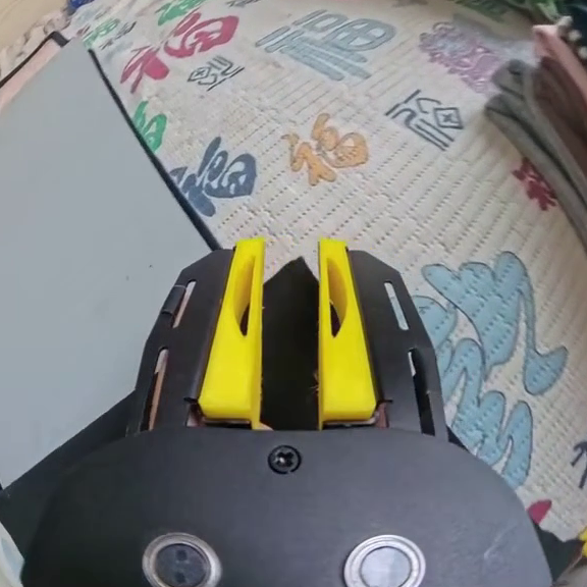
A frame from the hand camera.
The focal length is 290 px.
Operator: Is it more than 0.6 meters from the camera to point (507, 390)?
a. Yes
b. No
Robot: b
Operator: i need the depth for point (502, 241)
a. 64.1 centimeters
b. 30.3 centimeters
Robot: b
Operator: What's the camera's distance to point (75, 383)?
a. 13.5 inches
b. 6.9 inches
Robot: a
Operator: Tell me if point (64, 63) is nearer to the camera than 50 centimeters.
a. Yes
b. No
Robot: b
